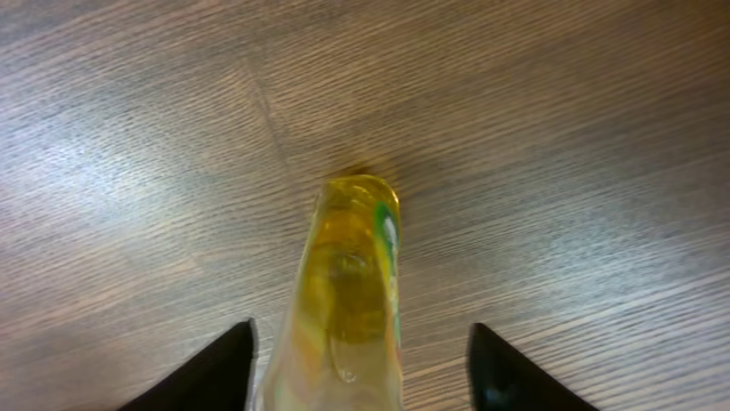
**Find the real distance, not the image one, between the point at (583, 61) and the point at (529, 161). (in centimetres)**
5.8 cm

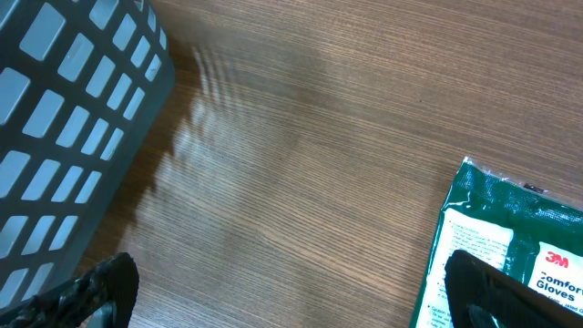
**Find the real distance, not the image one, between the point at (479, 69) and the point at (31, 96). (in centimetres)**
34.4 cm

